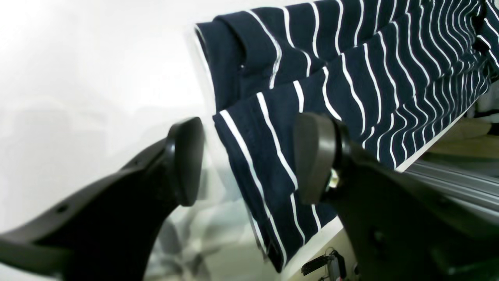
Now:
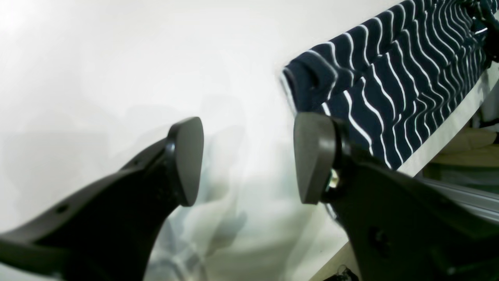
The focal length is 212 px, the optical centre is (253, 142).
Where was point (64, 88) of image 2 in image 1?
[14, 14]
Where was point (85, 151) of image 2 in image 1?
[46, 100]
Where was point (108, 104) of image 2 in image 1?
[75, 41]
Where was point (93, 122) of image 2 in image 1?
[55, 63]
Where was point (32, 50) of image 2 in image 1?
out of view
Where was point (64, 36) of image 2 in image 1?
out of view
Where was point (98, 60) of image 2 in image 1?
out of view
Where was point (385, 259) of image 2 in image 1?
on the gripper
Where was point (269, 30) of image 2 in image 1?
out of view
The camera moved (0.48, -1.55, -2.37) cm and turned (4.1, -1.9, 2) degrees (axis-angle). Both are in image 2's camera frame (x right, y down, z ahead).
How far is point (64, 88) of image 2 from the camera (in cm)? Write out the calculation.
In image 1: (14, 14)
Lens distortion: too large to triangulate
Depth by eye ≈ 12.4 cm
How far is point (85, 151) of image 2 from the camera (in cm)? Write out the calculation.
In image 1: (46, 100)
Lens distortion: small
Corrected for the turn = (46, 100) rotated by (-4.1, 1.9, -2) degrees = (60, 123)
Shift in y = 123 − 151 = -28 px
Pixels from centre = 123 − 142 = -19 px
Depth = (focal length × move down − pixels from centre × move ahead) ÷ shift = (212 × (-1.55) − (-19) × (-2.37)) ÷ (-28) = (-328.6 − 45.03) ÷ (-28) = -373.63 ÷ (-28) = 13.3 cm
